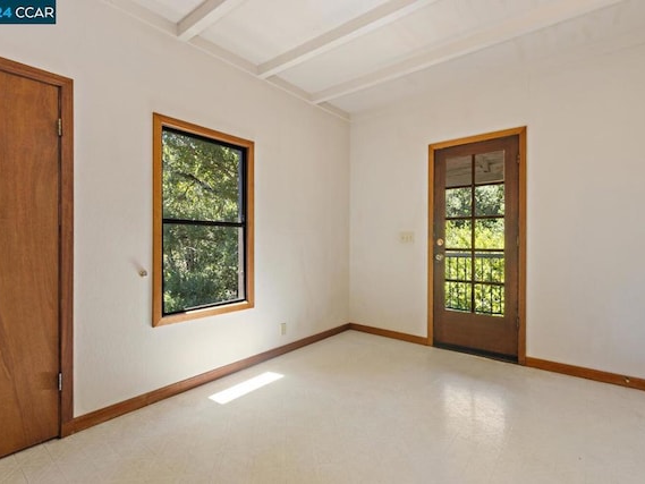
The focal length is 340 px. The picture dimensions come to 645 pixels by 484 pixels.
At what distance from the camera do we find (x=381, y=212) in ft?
13.7

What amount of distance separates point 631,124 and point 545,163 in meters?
0.62

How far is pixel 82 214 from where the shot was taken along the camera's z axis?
2.10m

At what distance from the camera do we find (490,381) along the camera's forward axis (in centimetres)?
284

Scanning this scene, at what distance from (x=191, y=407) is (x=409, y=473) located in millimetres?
1513

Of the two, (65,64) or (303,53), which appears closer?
(65,64)

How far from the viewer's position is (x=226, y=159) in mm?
3010

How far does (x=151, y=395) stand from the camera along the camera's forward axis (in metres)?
2.43

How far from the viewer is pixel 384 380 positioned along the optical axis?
286 centimetres

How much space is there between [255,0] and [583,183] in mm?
2950

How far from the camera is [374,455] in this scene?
6.10 feet

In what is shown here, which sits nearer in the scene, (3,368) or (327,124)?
(3,368)

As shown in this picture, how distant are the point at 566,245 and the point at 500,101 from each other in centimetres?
148

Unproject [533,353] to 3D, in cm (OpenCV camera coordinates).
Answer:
(194, 102, 315)

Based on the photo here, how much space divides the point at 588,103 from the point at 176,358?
12.9 ft

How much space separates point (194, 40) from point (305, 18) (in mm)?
888

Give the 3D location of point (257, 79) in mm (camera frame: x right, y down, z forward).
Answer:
(-610, -1527, 3216)

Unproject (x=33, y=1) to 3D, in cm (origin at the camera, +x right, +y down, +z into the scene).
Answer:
(-165, -137, 194)

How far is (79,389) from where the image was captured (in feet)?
6.86

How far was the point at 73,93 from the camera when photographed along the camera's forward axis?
2.06 meters

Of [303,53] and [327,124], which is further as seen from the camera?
[327,124]

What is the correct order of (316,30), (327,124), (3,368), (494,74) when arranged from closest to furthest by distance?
(3,368) < (316,30) < (494,74) < (327,124)

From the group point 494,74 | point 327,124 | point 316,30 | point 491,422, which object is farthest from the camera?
point 327,124
